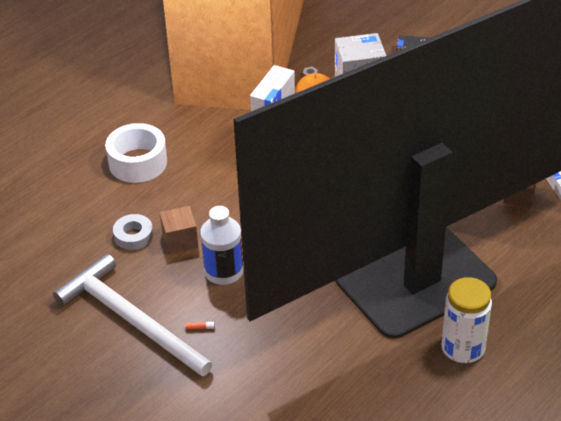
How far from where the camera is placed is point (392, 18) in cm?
250.5

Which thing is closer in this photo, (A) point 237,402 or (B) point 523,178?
(A) point 237,402

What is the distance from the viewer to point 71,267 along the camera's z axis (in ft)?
6.663

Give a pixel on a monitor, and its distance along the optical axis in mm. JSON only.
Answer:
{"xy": [399, 167], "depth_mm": 1784}

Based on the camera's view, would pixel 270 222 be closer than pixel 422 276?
Yes

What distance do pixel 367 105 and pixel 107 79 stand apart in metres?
0.855

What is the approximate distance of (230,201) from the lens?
213.3 cm

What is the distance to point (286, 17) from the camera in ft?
7.630

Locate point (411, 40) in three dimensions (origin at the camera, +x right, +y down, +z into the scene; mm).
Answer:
(250, -324, 2384)

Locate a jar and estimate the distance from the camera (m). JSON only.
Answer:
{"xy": [466, 320], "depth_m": 1.793}

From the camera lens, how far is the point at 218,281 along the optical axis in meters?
1.991

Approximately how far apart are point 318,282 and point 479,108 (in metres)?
0.346

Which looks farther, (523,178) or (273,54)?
(273,54)

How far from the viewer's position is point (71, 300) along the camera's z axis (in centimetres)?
197.8

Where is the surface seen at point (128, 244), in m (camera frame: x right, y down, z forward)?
(-0.249, 0.055, 2.047)

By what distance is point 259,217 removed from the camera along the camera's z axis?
1.681 metres

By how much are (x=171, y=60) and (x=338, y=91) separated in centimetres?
70.3

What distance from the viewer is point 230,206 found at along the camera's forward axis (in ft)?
6.968

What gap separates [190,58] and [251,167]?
68.1 centimetres
